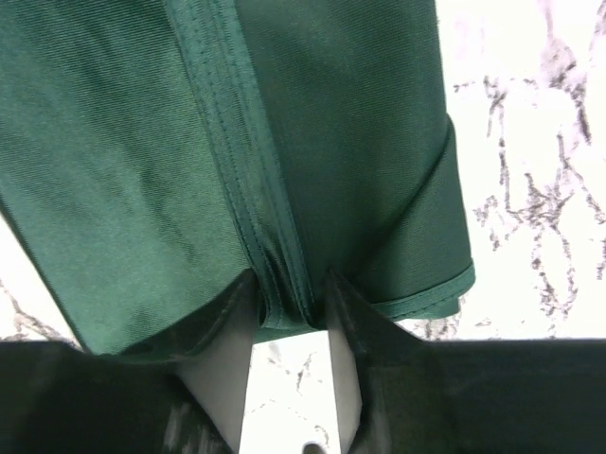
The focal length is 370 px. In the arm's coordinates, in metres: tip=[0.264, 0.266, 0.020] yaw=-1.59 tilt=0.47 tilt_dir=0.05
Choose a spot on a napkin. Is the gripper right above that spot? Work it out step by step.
Napkin: pixel (113, 142)
Where the gripper would land: (290, 278)
Gap right in the image ≈ -0.061 m
Gap up in the image ≈ 0.055 m
Image right, in the arm's axes = (cos(yaw), sin(yaw)) = (cos(-1.59), sin(-1.59)) = (-0.019, -1.000)
Image up, in the arm's axes = (-sin(yaw), cos(yaw)) = (1.000, -0.019)
Move = gap right · image right + gap up · image up = -0.061 · (-0.019, -1.000) + 0.055 · (1.000, -0.019) = (0.056, 0.060) m
Target = tip + move = (0.264, 0.266) + (0.056, 0.060) = (0.320, 0.326) m
Length of the move = √(0.056² + 0.060²) = 0.082 m
Lined up (within 0.02 m)? 0.082 ≥ 0.02, so no
